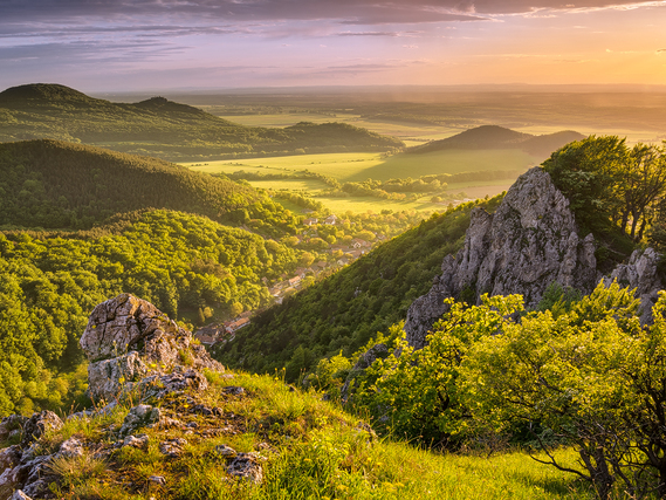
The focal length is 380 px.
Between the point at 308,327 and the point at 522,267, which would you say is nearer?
the point at 522,267

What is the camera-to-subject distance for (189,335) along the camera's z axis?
16.8 m

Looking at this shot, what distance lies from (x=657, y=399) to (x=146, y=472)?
10.9 meters

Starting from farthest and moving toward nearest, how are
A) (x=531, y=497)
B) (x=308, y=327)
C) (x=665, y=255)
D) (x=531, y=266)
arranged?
(x=308, y=327)
(x=531, y=266)
(x=665, y=255)
(x=531, y=497)

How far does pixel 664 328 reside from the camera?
28.2 ft

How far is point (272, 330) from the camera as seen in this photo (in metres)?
70.7

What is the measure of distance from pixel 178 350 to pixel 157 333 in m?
1.11

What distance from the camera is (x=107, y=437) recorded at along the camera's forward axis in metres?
8.06

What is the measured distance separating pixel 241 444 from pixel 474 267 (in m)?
33.0

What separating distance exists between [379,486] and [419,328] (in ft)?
90.5

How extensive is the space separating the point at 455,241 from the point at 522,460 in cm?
4494

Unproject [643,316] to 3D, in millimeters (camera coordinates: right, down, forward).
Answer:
(17613, 3800, 20958)

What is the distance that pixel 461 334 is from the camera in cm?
1552

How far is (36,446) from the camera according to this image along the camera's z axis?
25.0 feet

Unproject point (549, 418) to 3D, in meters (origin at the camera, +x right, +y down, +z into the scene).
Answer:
(6.11, 4.75, 10.49)

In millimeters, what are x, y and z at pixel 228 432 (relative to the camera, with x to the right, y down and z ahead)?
(-2339, 4124, 8654)

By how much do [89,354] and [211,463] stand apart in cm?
1161

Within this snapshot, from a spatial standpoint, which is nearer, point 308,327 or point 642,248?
point 642,248

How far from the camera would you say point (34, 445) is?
7667 mm

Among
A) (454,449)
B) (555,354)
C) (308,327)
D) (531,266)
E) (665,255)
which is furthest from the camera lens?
(308,327)

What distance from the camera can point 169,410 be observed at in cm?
915

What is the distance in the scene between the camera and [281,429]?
28.5 feet

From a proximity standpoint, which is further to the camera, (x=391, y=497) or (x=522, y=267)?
(x=522, y=267)
